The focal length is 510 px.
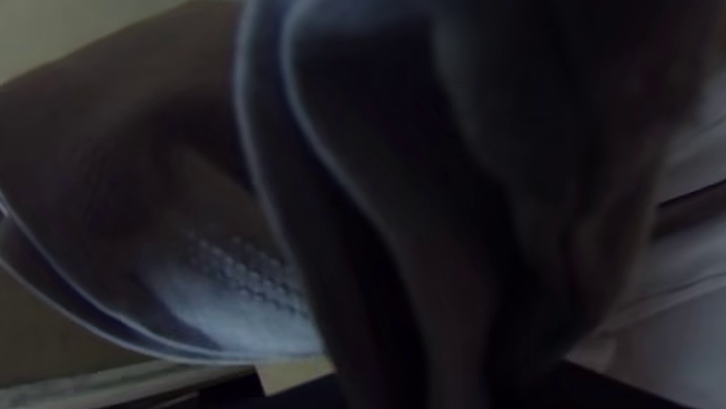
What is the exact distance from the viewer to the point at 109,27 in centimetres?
33.9

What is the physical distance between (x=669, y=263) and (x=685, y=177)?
3.6cm

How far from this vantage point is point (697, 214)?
17.0cm

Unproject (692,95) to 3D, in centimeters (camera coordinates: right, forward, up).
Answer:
(12.8, 16.8, 4.5)

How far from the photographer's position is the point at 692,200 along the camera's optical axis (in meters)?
0.172

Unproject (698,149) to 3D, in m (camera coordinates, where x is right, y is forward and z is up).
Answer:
(0.132, 0.171, 0.023)

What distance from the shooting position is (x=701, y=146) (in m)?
0.171

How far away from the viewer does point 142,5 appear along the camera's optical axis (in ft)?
1.092

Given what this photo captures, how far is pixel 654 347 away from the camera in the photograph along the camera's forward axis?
0.188 metres

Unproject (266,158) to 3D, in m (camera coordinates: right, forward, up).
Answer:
(-0.017, 0.089, 0.008)

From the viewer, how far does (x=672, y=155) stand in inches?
6.82

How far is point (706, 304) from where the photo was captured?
0.588 feet

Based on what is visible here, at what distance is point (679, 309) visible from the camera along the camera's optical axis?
18.5 cm
